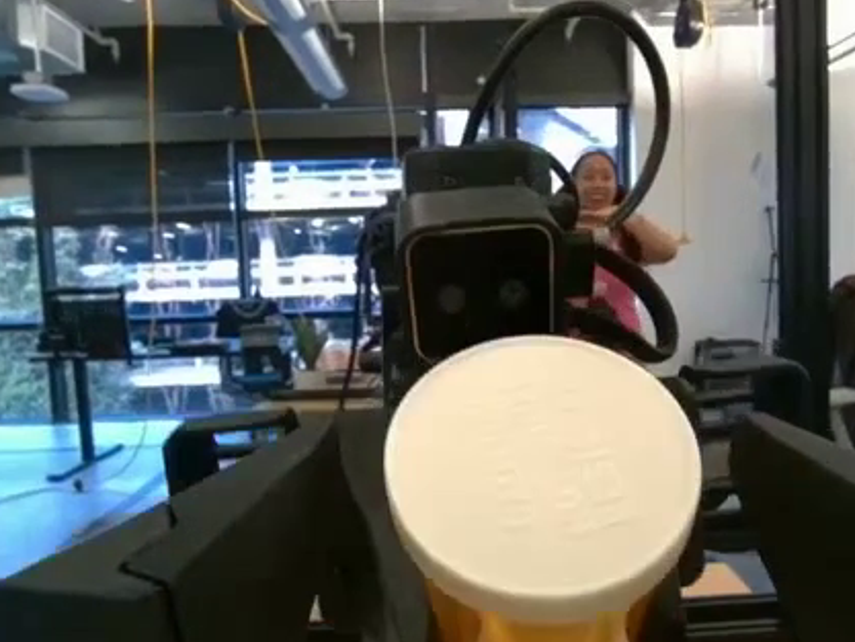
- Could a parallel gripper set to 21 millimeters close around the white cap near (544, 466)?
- no
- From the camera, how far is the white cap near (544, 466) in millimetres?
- ~87 millimeters
